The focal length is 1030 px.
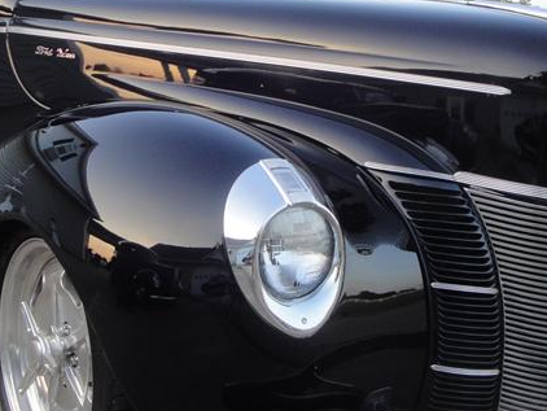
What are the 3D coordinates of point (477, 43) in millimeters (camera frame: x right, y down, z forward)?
(486, -388, 2497)

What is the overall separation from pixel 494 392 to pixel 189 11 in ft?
4.27

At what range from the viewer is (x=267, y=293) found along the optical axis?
2.17 meters

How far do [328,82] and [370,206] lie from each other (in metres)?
0.40

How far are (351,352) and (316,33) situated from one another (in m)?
0.87

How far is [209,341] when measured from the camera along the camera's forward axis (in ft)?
7.12

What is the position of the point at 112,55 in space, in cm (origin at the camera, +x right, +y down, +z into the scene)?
(-46, -43, 293)

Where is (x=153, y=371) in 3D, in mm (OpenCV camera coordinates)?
(-259, 358, 2215)

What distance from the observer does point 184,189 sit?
2247 millimetres

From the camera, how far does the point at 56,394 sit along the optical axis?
274 cm

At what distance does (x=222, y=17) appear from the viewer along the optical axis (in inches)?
111

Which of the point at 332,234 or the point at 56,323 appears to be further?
the point at 56,323

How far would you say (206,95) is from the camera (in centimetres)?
278

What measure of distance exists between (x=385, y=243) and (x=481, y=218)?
27 centimetres

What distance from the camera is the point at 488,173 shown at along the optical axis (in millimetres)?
2455

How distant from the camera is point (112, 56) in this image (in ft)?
9.60

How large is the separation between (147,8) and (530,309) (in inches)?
53.0

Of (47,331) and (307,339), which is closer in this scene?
(307,339)

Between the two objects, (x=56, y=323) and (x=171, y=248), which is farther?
(x=56, y=323)

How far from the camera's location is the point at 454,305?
242 cm

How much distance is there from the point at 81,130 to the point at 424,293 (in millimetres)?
924
